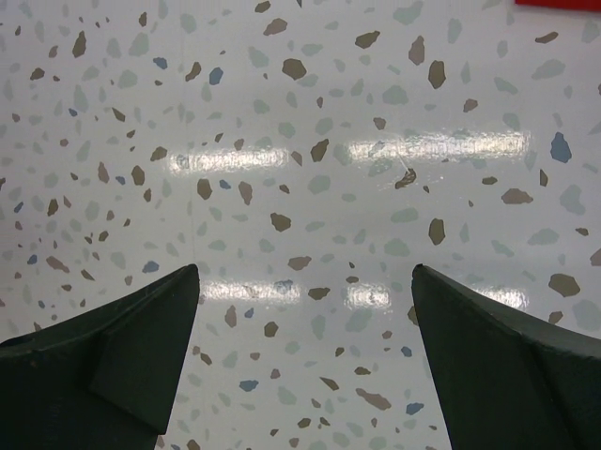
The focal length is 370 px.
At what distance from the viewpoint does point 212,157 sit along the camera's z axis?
328 millimetres

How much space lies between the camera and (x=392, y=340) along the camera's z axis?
0.305 meters

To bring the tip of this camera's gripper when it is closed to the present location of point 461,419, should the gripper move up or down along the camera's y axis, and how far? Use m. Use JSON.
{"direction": "down", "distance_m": 0.035}

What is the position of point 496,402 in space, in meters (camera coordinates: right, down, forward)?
(0.043, 0.039, 0.084)

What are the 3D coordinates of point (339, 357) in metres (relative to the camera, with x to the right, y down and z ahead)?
(0.027, 0.109, 0.318)

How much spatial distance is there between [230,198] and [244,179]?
21 millimetres

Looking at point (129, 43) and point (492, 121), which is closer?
point (492, 121)

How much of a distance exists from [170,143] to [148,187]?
1.83 inches

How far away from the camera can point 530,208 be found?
10.61 inches

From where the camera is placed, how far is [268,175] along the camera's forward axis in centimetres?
31.7

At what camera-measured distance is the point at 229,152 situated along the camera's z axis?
324mm

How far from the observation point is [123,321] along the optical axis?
9.0 cm

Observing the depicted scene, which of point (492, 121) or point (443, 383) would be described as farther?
point (492, 121)

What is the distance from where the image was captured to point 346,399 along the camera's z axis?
0.320m

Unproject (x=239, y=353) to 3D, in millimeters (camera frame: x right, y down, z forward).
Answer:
(-63, 114, 342)

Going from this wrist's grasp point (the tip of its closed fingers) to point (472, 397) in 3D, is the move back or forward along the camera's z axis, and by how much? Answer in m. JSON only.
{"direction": "back", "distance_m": 0.054}

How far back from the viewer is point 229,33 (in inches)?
12.32

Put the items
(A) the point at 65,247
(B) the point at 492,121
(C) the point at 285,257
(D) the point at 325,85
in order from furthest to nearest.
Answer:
(A) the point at 65,247
(C) the point at 285,257
(D) the point at 325,85
(B) the point at 492,121

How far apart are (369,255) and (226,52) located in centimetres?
21.1

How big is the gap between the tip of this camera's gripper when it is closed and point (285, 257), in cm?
17.2

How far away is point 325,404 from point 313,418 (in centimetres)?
1.9

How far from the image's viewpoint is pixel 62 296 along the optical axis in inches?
15.27

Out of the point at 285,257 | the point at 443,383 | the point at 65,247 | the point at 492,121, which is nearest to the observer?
the point at 443,383

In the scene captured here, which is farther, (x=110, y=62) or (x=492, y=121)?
(x=110, y=62)

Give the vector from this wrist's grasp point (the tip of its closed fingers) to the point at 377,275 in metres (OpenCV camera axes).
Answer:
(0.058, 0.018, 0.153)

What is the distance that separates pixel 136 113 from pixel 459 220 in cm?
30.1

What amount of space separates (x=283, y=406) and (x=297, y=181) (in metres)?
0.204
